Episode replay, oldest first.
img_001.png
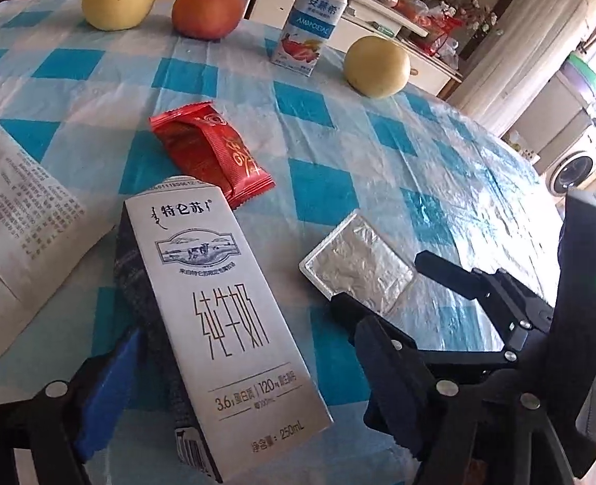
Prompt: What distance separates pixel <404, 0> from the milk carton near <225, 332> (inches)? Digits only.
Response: 66.9

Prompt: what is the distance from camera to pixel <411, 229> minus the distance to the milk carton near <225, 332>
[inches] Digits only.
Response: 5.7

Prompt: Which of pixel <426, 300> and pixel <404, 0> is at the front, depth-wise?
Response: pixel <426, 300>

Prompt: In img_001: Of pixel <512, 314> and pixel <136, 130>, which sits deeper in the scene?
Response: pixel <136, 130>

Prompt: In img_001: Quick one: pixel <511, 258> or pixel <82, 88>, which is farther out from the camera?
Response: pixel <511, 258>

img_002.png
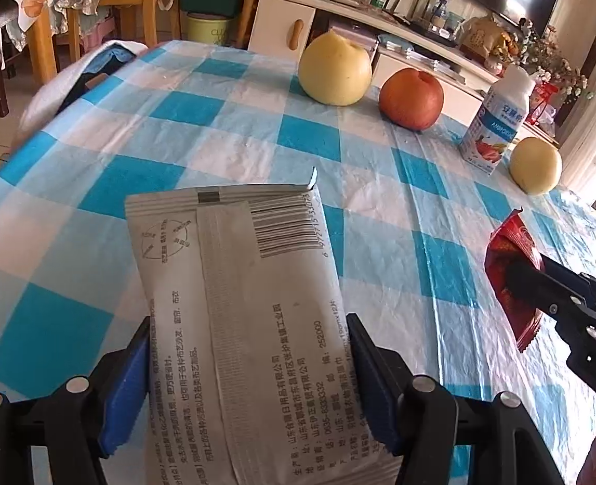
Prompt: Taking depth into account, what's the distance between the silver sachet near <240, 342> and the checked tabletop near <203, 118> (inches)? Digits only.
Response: 8.4

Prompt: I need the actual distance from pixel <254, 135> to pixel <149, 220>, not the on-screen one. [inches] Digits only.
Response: 6.1

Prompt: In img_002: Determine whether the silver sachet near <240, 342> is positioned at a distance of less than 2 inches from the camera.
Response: no

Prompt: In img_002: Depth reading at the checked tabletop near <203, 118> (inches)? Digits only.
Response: 9.8

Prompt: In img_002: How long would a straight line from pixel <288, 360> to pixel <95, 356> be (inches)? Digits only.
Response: 3.5

